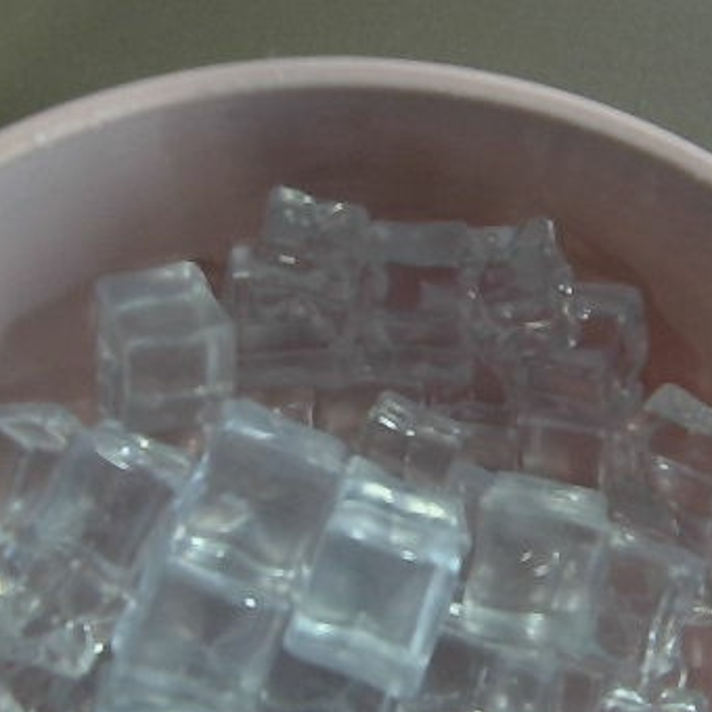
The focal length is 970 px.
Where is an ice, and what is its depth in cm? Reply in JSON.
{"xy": [164, 334], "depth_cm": 17.4}
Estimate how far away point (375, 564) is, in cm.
16.1
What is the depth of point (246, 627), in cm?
16.2
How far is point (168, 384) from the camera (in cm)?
17.5
